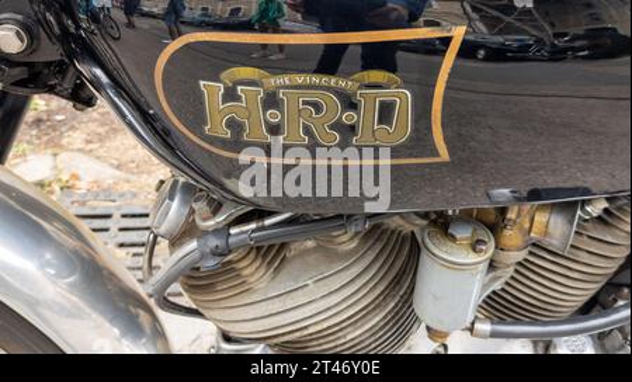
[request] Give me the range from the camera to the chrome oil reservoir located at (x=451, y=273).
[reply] Estimated at 23.2 in.
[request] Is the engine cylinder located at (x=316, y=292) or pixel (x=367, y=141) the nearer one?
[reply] Pretty sure it's pixel (x=367, y=141).
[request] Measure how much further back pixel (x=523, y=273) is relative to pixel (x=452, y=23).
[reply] Around 5.8 in deeper.
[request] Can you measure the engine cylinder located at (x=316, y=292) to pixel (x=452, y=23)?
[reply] I get 8.5 in.
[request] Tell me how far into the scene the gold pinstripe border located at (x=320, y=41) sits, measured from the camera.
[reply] Roughly 19.7 in.
